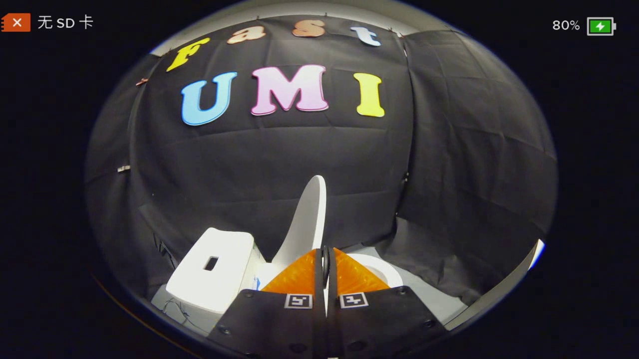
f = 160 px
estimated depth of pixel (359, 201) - 965 mm
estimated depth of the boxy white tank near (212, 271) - 265 mm
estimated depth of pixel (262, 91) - 640 mm
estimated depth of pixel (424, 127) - 766 mm
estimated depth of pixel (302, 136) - 767 mm
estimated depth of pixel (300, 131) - 757 mm
